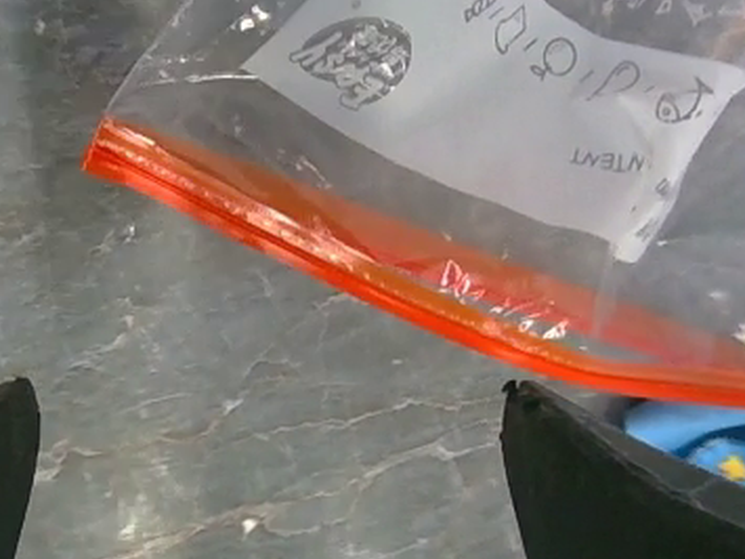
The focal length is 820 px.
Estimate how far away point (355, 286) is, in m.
0.198
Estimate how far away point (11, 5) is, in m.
0.167
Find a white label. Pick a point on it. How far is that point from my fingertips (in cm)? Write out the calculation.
Where the fingertips would meet: pixel (266, 391), depth ≈ 14.9 cm
White label: pixel (429, 49), depth ≈ 19.6 cm
Forward = object depth - fingertip depth = 19.6 - 14.9 = 4.7 cm
Right of the fingertips ≈ 3.8 cm
Down from the fingertips ≈ -7.6 cm
Straight-line distance = sqrt(forward^2 + right^2 + down^2) = sqrt(4.7^2 + 3.8^2 + (-7.6)^2) = 9.7 cm
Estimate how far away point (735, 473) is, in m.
0.279
